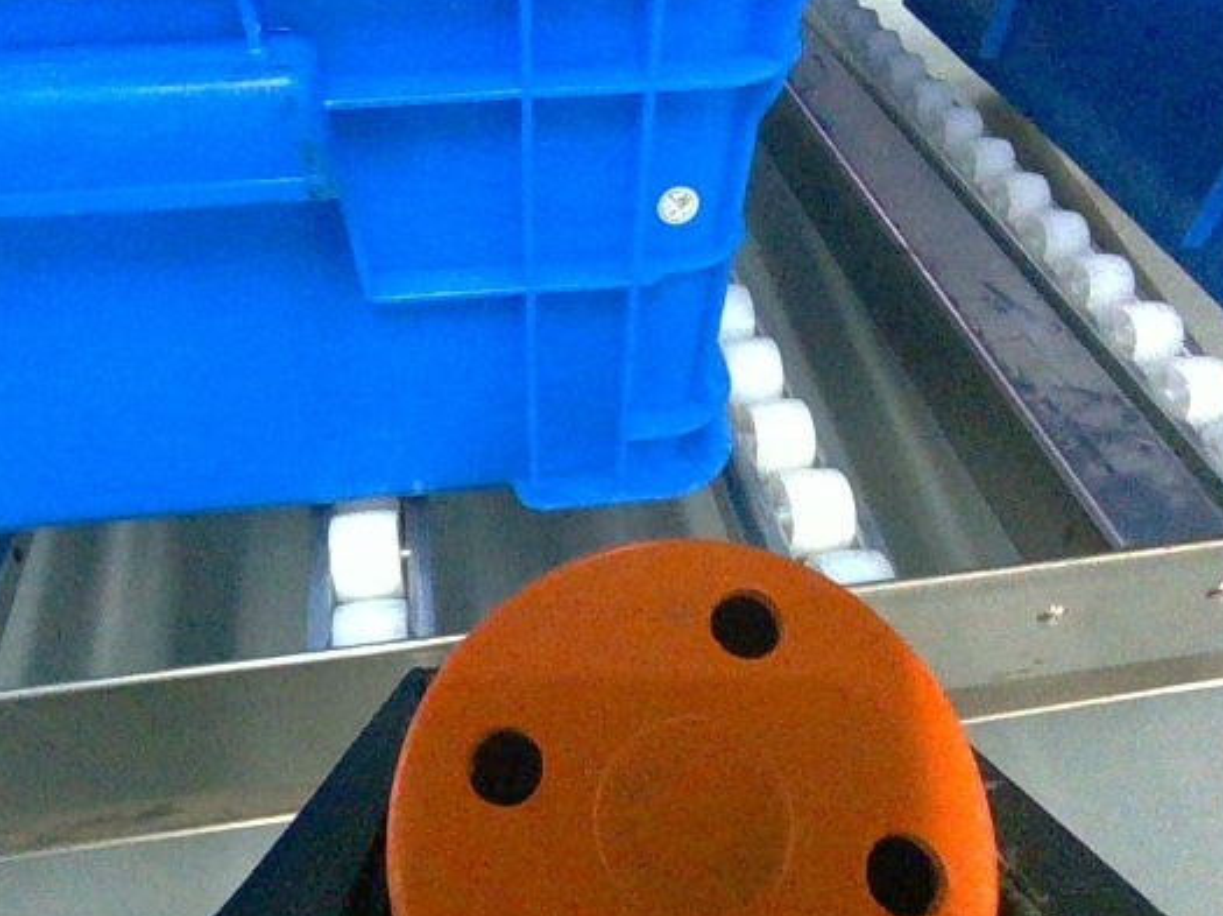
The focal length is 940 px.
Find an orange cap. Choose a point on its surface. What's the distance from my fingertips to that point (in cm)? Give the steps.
Where the fingertips would meet: pixel (637, 709), depth ≈ 10.1 cm
Orange cap: pixel (693, 816), depth ≈ 6.6 cm
Forward = object depth - fingertip depth = 6.6 - 10.1 = -3.5 cm
Right of the fingertips ≈ 0.1 cm
Down from the fingertips ≈ 0.0 cm
Total distance = √(forward² + right² + down²) = √((-3.5)² + 0.1² + 0.0²) = 3.5 cm
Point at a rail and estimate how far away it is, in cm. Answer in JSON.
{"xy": [1100, 618], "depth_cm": 28.3}
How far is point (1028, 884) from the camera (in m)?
0.073
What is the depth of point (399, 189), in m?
0.205
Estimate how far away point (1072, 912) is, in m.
0.071
